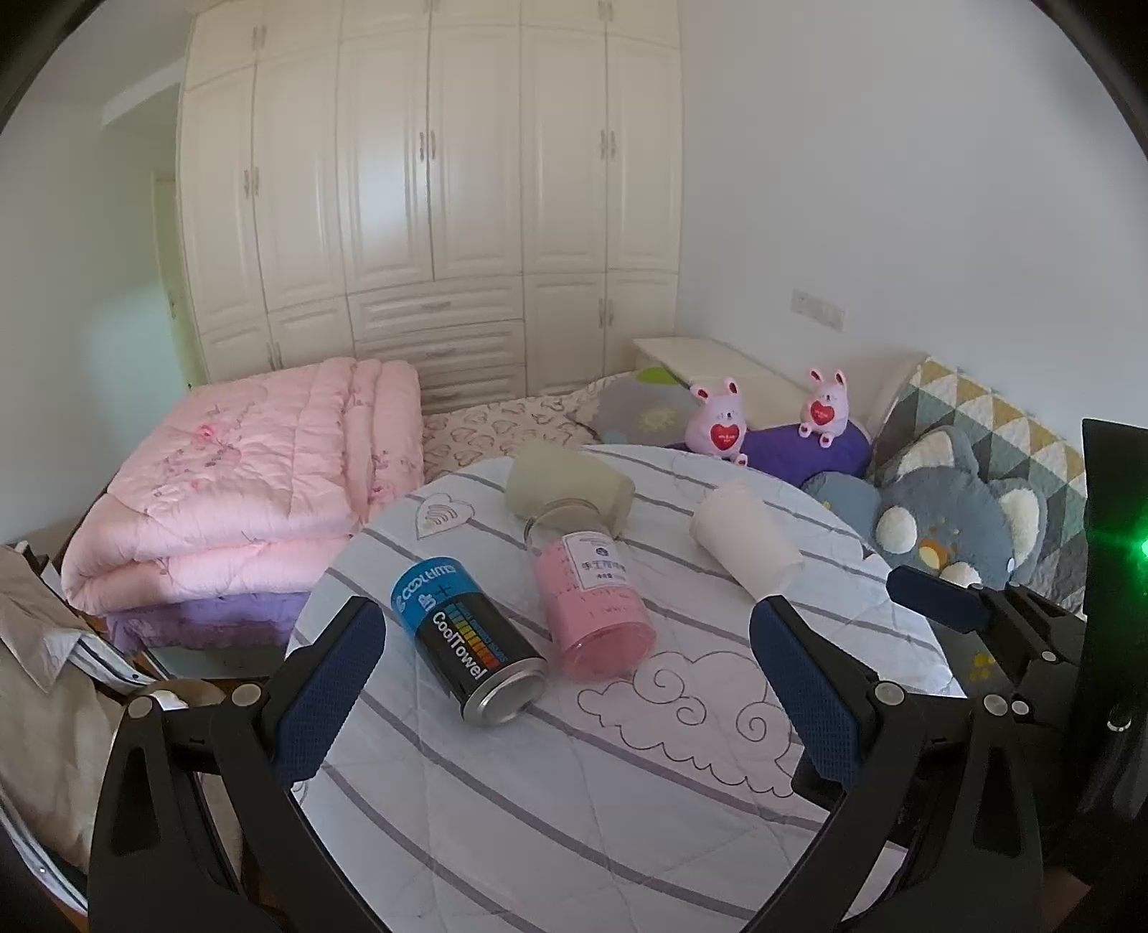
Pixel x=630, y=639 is 1.6 in above the tabletop.
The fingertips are 6.7 in off the tabletop.
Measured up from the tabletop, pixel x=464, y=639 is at 2.2 in.
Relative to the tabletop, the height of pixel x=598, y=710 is 0.0 in.
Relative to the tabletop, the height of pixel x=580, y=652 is 1.5 in.
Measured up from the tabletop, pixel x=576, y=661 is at 1.1 in.
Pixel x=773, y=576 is 1.5 in above the tabletop.
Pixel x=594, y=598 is 2.3 in above the tabletop.
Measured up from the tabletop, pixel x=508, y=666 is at 2.2 in.
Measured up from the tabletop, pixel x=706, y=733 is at 0.0 in.
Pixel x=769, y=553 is 1.8 in above the tabletop.
